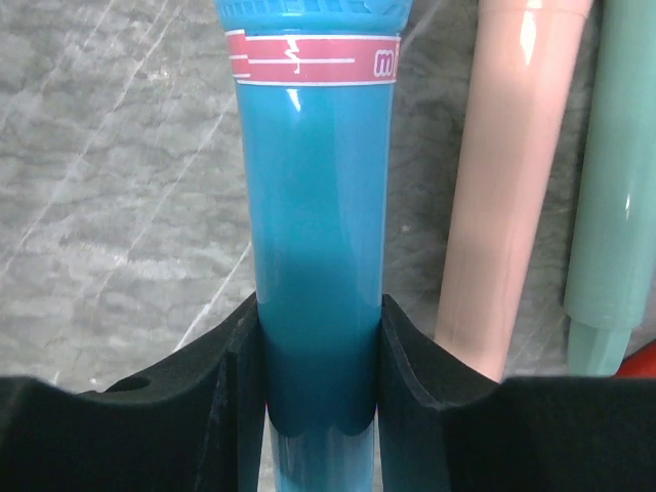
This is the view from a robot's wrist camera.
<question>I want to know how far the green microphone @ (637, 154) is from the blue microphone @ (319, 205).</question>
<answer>137 mm</answer>
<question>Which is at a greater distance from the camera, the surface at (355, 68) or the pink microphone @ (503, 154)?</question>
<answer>the pink microphone @ (503, 154)</answer>
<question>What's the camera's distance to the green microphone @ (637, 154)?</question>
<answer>162 mm</answer>
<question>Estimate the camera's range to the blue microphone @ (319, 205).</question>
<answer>97 mm</answer>
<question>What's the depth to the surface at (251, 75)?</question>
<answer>91 mm</answer>
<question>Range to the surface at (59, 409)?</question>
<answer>40 mm</answer>
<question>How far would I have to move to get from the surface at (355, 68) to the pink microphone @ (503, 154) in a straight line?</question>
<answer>93 mm</answer>
